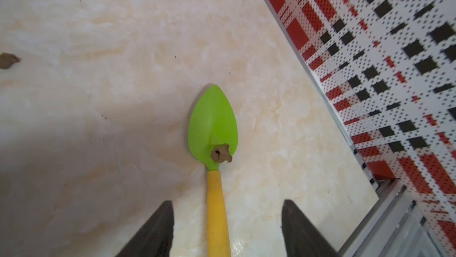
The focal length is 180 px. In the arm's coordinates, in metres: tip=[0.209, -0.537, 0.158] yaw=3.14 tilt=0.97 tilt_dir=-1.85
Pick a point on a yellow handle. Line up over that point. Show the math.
Yellow handle: at (217, 234)
Where the gripper would land: (184, 205)
Error right in the picture ≈ 0.032 m
Error up in the picture ≈ -0.026 m
Picture right, in the arm's axes = (cos(yaw), sin(yaw)) = (cos(3.14), sin(3.14)) = (-1.000, 0.002)
Picture up, in the arm's axes = (-sin(yaw), cos(yaw)) = (-0.002, -1.000)
Move = error right * picture right + error up * picture up = 0.032 * (-1.000, 0.002) + (-0.026) * (-0.002, -1.000) = (-0.032, 0.026) m
New position = tip + move = (0.209, -0.537) + (-0.032, 0.026) = (0.177, -0.511) m
Length of the move = sqrt((-0.032)^2 + 0.026^2) = 0.041 m
Already lined up (within 0.02 m)? 0.041 >= 0.02, so no
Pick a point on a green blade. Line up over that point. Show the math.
Green blade: at (212, 122)
Where the gripper would land: (184, 205)
Error right in the picture ≈ 0.028 m
Error up in the picture ≈ 0.097 m
Picture right, in the arm's axes = (cos(yaw), sin(yaw)) = (cos(3.14), sin(3.14)) = (-1.000, 0.002)
Picture up, in the arm's axes = (-sin(yaw), cos(yaw)) = (-0.002, -1.000)
Move = error right * picture right + error up * picture up = 0.028 * (-1.000, 0.002) + 0.097 * (-0.002, -1.000) = (-0.028, -0.097) m
New position = tip + move = (0.209, -0.537) + (-0.028, -0.097) = (0.181, -0.634) m
Length of the move = sqrt((-0.028)^2 + (-0.097)^2) = 0.101 m
Already lined up (within 0.02 m)? 0.101 >= 0.02, so no
